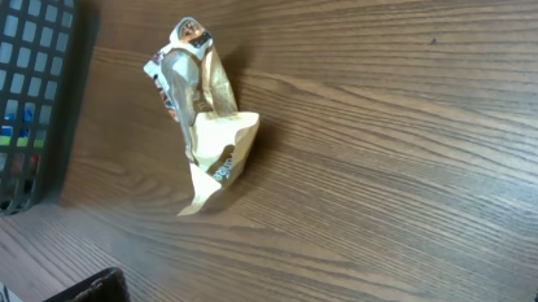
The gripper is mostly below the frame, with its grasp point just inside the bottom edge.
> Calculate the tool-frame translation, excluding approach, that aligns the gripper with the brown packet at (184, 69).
0.145 m to the left / 0.038 m down
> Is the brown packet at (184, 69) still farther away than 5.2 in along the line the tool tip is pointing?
yes
